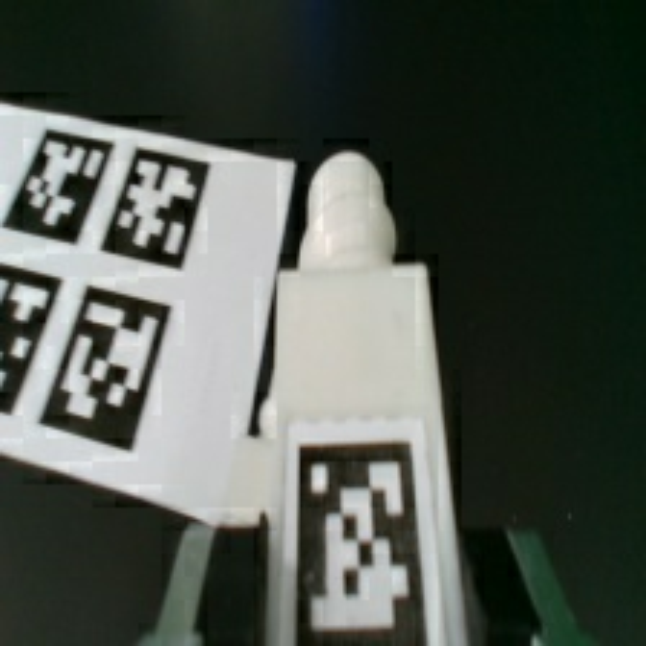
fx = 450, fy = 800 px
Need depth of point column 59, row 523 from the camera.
190 millimeters.

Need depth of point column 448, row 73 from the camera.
295 millimeters.

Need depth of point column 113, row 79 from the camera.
294 millimeters.

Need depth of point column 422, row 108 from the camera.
283 millimeters.

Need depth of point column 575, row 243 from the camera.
243 millimeters.

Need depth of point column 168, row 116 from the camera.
281 millimeters.

